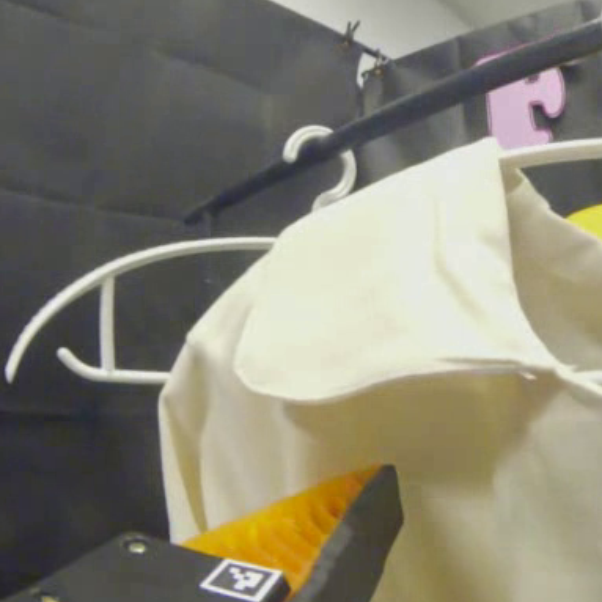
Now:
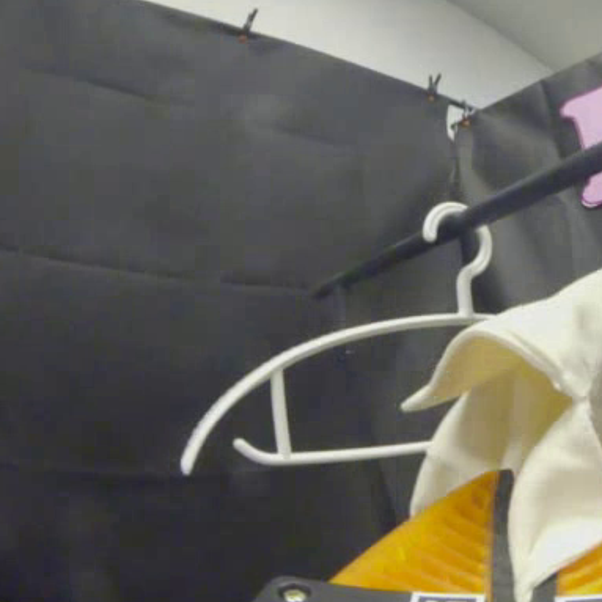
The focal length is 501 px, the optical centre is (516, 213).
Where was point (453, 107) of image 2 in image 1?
[366, 55]
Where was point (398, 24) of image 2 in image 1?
out of view
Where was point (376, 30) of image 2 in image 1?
out of view
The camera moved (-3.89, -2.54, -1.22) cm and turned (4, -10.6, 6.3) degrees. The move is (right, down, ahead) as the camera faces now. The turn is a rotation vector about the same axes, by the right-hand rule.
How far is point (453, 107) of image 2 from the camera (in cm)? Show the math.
Same point in image 1: (366, 55)
Lens distortion: too large to triangulate
Depth ≈ 157.7 cm
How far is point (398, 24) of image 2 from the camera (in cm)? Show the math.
Same point in image 1: out of view, so can't triangulate
Depth ≈ 167.8 cm
